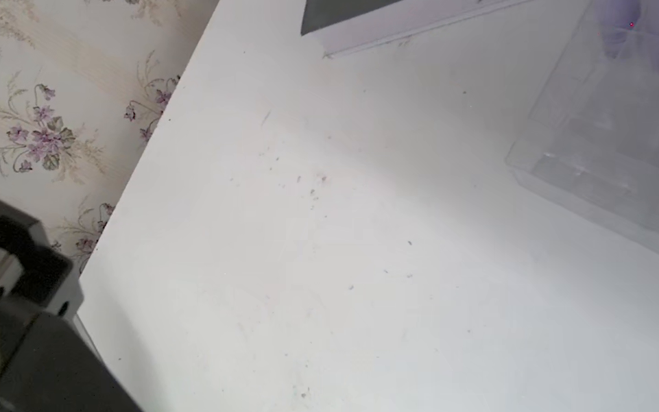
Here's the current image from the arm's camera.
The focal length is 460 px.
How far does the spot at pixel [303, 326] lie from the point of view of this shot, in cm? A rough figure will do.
around 39 cm
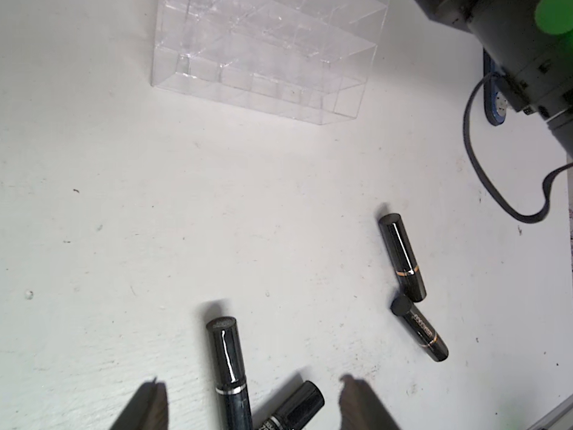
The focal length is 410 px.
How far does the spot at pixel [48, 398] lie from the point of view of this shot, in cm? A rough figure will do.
around 22 cm
